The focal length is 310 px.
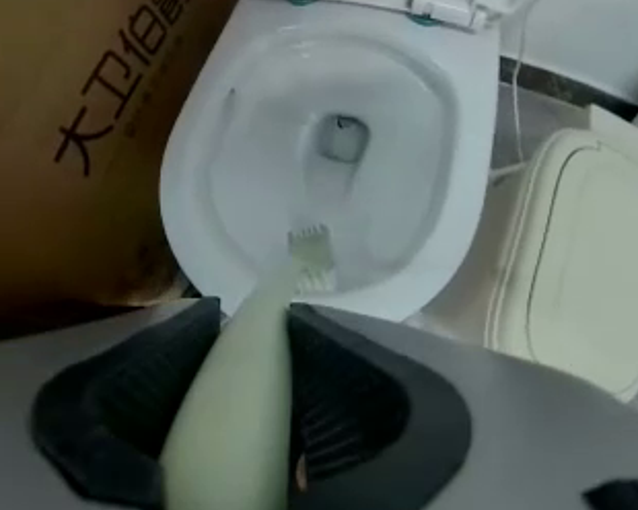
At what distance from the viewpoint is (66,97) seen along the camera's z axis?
0.25 meters

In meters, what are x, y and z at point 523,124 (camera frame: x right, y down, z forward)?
(0.511, -0.279, 0.665)

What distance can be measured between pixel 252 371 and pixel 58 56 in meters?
0.37

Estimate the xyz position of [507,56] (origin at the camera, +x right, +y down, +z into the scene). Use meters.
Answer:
(0.460, -0.417, 0.585)

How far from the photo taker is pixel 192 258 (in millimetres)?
315

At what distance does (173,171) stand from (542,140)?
0.81 m

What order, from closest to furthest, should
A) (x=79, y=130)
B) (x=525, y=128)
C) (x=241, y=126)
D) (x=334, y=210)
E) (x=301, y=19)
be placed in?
(x=79, y=130) < (x=301, y=19) < (x=241, y=126) < (x=334, y=210) < (x=525, y=128)

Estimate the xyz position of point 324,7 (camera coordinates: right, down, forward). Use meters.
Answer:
(0.019, -0.316, 0.322)

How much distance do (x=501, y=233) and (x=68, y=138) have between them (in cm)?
51.4

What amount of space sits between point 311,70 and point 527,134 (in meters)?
0.58

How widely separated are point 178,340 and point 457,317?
1.257 feet

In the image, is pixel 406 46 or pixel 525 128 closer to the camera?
pixel 406 46

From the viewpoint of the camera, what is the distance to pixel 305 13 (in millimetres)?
327

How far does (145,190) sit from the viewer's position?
0.46m

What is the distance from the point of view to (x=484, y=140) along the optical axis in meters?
0.31

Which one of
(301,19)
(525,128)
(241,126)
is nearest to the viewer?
(301,19)

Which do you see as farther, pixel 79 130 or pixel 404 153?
pixel 404 153

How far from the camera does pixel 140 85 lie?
347 mm

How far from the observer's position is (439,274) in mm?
303

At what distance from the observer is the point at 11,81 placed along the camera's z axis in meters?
0.18

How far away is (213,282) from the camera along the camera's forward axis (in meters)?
0.31

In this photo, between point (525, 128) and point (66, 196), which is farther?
point (525, 128)

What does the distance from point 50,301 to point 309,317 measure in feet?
1.49
